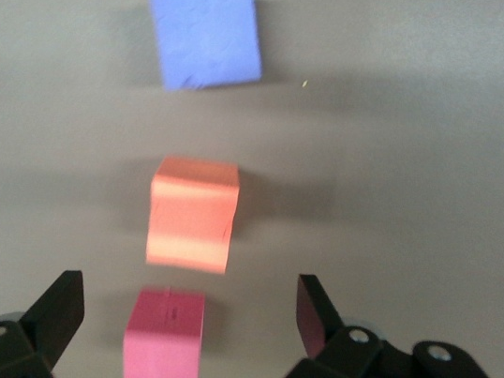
Length of the orange block (longest side)? A rough figure will do.
Answer: 3 in
What width must the gripper clear to close on the orange block? A rough figure will do.
Answer: 2 in
What's the range from the camera to the orange block? A rough figure will do.
Answer: 10 in
